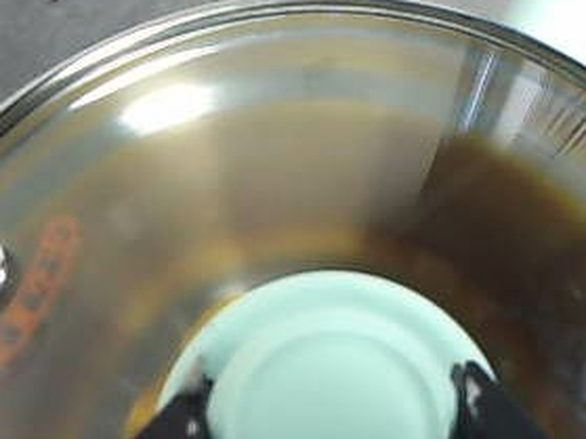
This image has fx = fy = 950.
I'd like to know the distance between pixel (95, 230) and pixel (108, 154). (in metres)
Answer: 0.014m
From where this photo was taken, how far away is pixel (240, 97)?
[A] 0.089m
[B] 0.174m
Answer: B
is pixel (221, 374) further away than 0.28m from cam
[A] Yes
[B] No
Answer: B
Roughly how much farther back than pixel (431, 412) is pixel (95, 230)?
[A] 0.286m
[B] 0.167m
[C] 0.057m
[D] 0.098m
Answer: C
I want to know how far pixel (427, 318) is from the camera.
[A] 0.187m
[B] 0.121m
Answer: B
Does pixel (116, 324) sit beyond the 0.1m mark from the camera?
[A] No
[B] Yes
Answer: B
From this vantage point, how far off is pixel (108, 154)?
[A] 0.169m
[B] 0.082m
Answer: A
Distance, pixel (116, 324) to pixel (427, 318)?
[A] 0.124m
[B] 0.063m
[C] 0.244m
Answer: B
